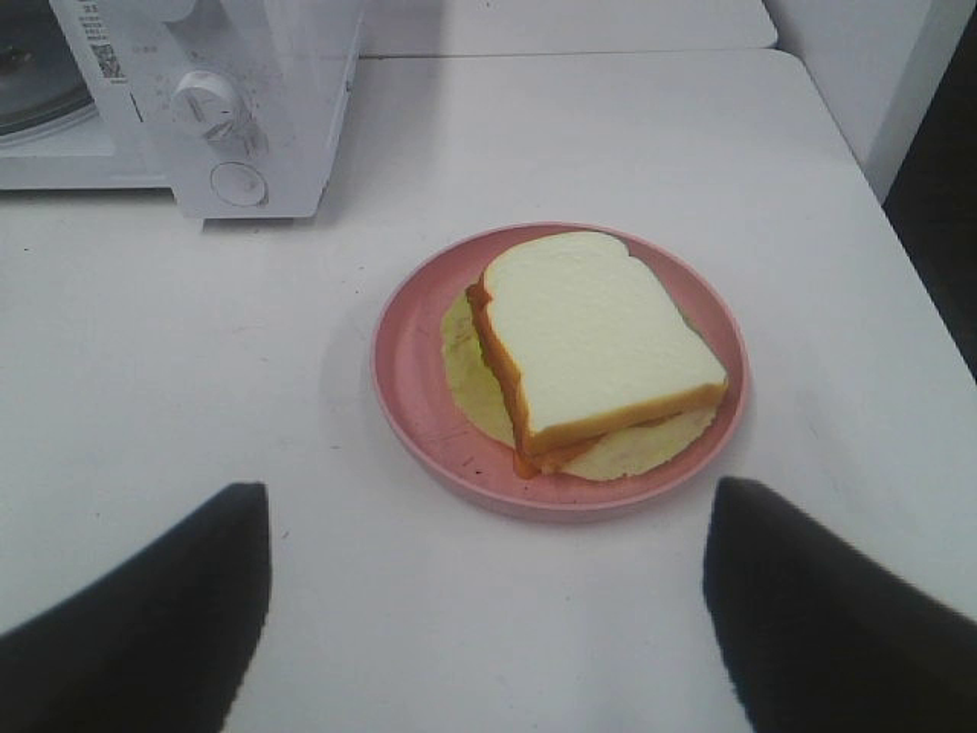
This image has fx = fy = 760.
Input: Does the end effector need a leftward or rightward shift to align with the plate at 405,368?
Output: Left, judging by the image.
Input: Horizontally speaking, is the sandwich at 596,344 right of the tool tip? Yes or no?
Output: yes
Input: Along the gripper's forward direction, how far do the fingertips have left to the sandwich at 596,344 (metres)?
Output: Roughly 0.272 m ahead of the tips.
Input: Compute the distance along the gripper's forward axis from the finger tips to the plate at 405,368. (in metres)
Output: Estimated 0.314 m.
